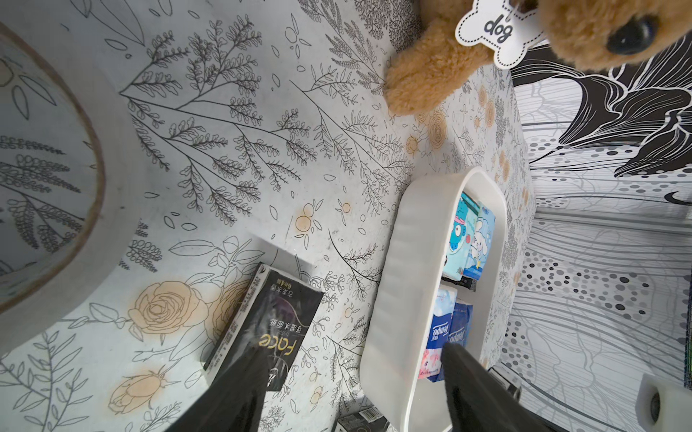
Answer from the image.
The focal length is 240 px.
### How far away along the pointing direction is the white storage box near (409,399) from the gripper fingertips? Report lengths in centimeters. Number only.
4.5

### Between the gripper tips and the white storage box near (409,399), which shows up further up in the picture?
the gripper tips

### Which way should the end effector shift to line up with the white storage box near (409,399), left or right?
right

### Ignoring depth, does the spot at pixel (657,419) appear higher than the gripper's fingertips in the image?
no

